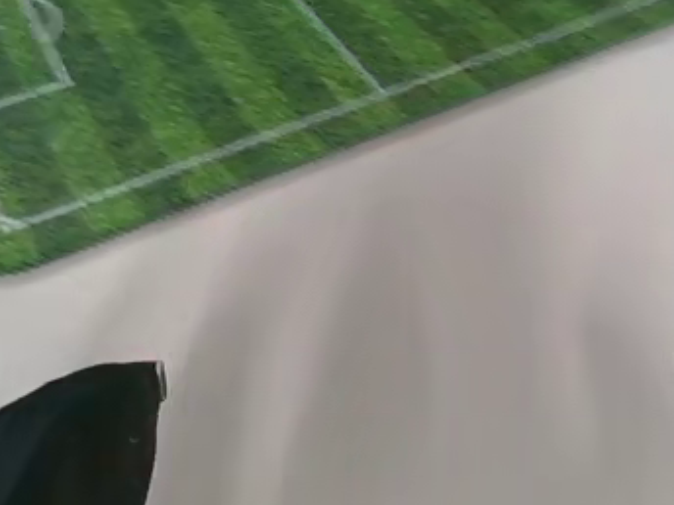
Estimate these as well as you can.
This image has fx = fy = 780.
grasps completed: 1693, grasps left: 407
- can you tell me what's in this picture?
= a green striped surface with white lines like a soccer field lies on a plain pale surface, with a dark gripper tip poking in at the lower left.
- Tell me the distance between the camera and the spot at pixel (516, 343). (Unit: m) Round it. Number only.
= 0.16
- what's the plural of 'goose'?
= geese
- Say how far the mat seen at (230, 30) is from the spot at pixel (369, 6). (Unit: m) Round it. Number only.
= 0.04
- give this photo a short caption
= mini soccer pitch on a pale tabletop
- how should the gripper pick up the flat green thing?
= pinch it gently by an edge
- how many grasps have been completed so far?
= 1693 grasps have been completed.
